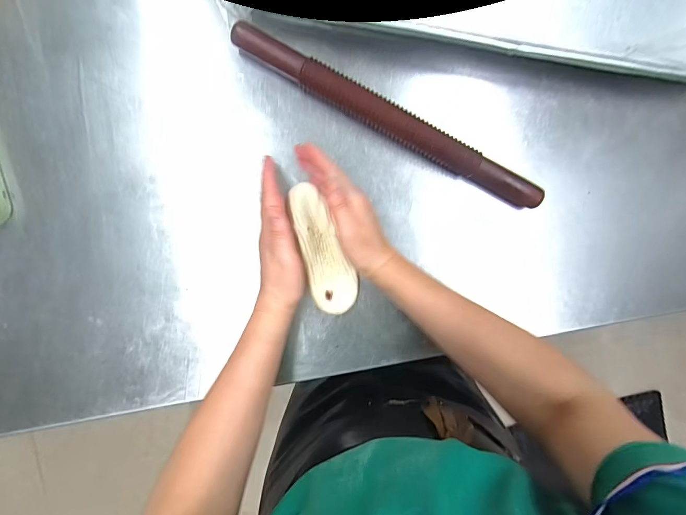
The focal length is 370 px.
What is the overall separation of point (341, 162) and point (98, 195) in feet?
0.948

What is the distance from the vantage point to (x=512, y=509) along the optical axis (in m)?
0.206

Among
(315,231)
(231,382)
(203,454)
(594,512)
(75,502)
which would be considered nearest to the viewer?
(594,512)

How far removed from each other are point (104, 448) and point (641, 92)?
70.22 inches

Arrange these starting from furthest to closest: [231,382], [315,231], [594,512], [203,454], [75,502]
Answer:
[75,502] > [315,231] > [231,382] > [203,454] > [594,512]

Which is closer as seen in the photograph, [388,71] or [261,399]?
[261,399]

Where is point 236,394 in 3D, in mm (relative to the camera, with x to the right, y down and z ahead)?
(-98, 125, 342)

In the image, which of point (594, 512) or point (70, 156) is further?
point (70, 156)

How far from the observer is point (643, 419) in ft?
4.721

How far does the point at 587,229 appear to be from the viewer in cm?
47.8

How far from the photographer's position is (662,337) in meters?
1.345

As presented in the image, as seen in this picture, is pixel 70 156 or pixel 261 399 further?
pixel 70 156

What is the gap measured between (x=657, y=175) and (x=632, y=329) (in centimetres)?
117.2

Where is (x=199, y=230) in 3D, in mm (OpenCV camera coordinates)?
(-173, -33, 449)

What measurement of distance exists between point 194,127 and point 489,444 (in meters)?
0.498

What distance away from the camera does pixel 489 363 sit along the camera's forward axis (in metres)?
0.337

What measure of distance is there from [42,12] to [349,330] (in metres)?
0.513

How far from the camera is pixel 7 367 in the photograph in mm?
438

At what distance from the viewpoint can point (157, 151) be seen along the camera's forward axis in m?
0.440

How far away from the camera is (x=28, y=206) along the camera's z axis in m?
0.437

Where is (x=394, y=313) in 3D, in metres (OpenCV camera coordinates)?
(0.063, 0.068, 0.453)

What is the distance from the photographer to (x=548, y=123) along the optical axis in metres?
0.470

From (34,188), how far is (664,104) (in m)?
0.775
